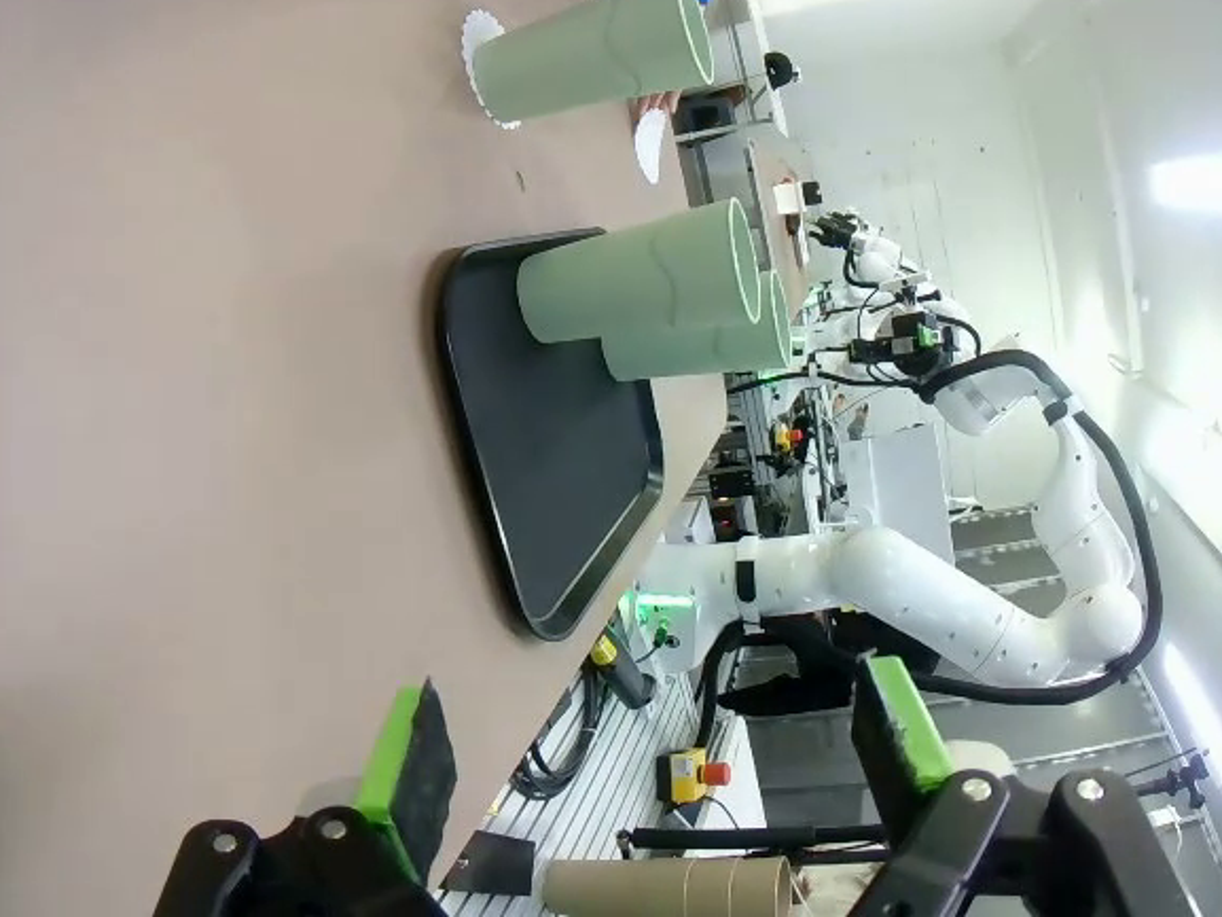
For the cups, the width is 6.6 cm.
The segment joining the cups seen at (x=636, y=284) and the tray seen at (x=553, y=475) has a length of 15.3 cm.
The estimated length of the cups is 16.7 cm.
